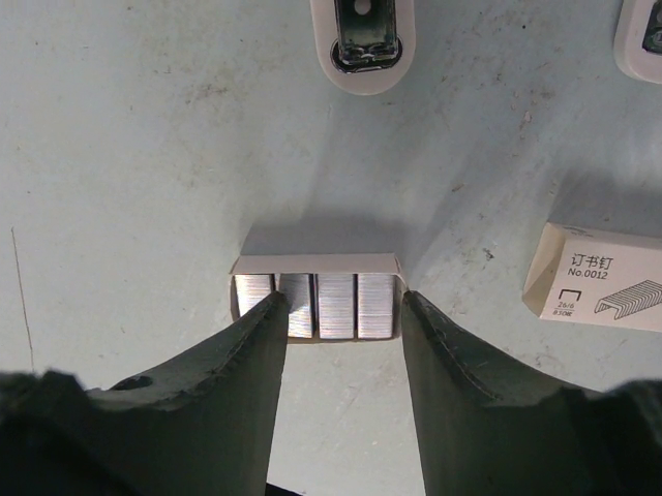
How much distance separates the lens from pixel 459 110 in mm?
135

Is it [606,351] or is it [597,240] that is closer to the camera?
[597,240]

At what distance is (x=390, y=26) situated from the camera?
0.11 meters

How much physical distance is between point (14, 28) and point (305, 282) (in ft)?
0.37

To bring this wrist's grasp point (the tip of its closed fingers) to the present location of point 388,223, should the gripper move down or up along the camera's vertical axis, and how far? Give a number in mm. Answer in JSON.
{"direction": "up", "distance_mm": 26}

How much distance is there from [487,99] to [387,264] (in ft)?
0.20

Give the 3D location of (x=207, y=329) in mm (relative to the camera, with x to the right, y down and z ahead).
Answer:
(-47, 31, 171)

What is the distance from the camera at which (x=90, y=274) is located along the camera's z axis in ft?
0.53

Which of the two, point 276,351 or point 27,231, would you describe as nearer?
point 276,351

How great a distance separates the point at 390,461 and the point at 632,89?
0.567 ft

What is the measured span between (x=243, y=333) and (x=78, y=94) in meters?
0.09

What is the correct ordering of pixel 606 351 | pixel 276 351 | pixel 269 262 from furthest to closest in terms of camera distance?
1. pixel 606 351
2. pixel 269 262
3. pixel 276 351

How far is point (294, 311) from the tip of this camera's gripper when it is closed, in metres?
0.02

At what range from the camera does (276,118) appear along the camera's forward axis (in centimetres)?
13.8

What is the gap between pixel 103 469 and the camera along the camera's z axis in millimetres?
47

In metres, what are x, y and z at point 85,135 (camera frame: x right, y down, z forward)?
(-0.077, -0.035, 0.141)

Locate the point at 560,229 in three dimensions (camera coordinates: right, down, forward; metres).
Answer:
(0.075, -0.006, 0.142)

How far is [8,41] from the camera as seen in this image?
0.426 ft

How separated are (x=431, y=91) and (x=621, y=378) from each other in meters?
0.14

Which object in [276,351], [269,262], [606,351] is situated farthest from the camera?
[606,351]

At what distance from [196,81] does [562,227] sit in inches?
4.96

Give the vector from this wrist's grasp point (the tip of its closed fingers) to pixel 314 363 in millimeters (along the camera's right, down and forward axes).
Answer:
(-10, 28, 27)

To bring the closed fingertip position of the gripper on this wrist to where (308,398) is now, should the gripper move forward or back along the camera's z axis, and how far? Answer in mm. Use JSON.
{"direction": "forward", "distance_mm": 35}

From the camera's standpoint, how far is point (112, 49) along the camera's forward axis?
130 millimetres

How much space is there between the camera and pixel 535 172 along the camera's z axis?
0.14 m

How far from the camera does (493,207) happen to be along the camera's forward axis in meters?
0.15

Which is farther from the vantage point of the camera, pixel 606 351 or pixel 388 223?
pixel 606 351
